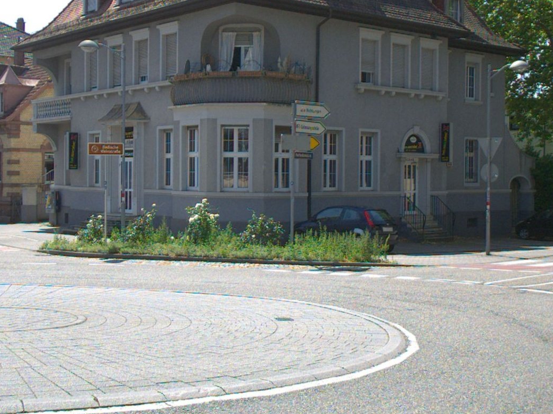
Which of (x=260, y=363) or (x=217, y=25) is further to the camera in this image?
(x=217, y=25)

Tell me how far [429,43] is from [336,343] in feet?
95.3

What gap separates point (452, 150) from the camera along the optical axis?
39759 mm

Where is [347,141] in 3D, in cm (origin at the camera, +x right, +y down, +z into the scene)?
(274, -240, 3308)

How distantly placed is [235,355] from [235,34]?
80.6ft

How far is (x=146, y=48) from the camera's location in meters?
33.9

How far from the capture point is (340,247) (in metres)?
22.0

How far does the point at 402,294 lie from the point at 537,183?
1254 inches

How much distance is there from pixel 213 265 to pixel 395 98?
16594mm

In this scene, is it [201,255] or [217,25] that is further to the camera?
[217,25]

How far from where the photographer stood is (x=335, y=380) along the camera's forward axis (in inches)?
270

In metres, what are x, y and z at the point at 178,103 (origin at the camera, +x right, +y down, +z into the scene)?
(-3.55, -3.58, 30.82)

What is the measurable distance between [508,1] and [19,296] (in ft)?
121

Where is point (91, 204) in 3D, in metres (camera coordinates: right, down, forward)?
(-8.10, -0.10, 37.26)

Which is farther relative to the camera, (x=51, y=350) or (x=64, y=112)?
(x=64, y=112)

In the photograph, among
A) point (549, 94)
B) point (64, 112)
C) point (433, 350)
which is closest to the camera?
point (433, 350)

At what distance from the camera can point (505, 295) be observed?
14650 millimetres

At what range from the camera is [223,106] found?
96.2 feet

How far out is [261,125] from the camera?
2940cm

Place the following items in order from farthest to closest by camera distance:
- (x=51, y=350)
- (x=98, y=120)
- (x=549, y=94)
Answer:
(x=549, y=94) > (x=98, y=120) > (x=51, y=350)

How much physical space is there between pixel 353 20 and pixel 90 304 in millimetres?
23226

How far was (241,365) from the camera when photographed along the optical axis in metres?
7.27

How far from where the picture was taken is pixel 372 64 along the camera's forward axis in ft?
112
